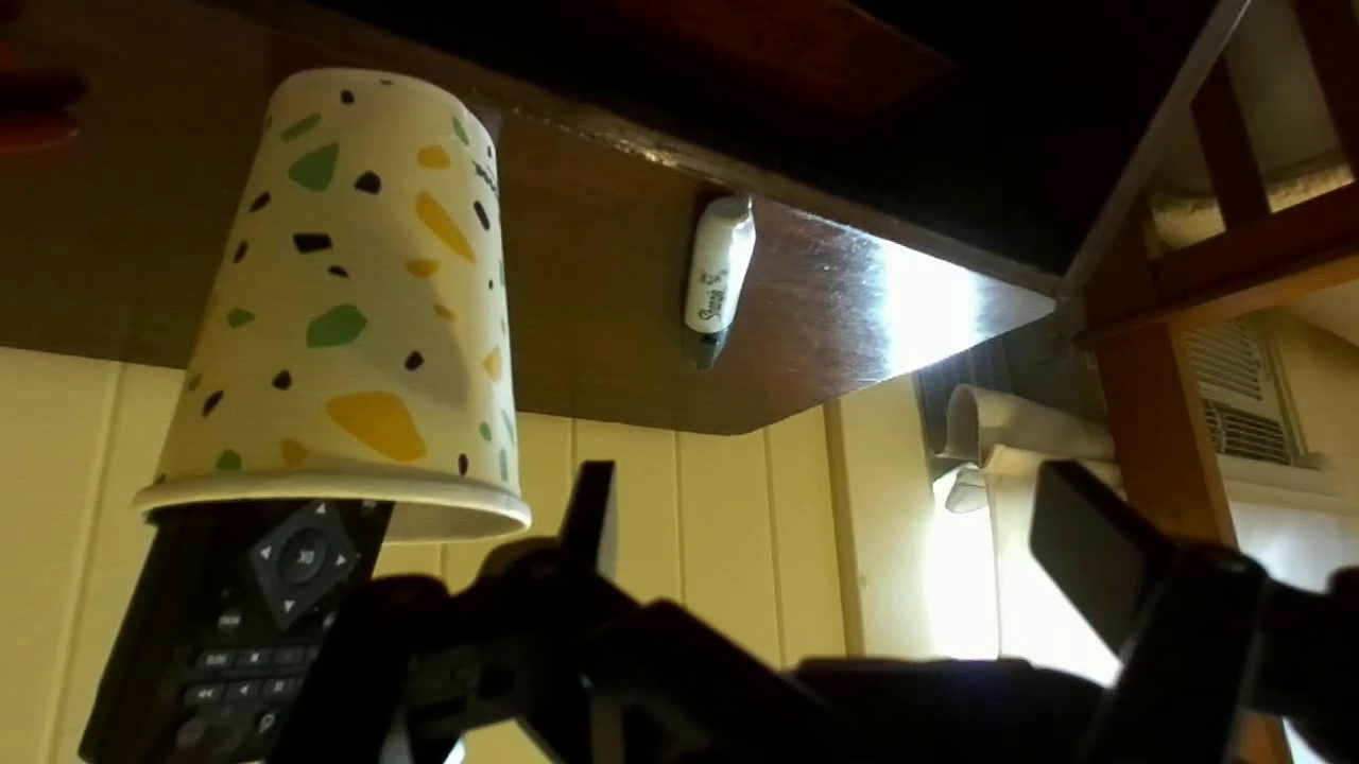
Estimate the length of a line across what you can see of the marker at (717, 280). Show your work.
Real size: about 2.0 cm
Opposite edges: (688, 276), (742, 285)
Apparent size = sqrt((742 - 688)^2 + (285 - 276)^2) = 55 px
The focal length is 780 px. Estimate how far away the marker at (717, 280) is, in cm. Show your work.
Distance = focal length * real size / apparent size = 780 * 2.0 / 55 = 28.4 cm
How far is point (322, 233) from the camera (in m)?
0.17
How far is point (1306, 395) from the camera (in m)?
1.20
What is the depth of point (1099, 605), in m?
0.14
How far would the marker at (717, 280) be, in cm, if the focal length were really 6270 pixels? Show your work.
Distance = focal length * real size / apparent size = 6270 * 2.0 / 55 = 228.0 cm
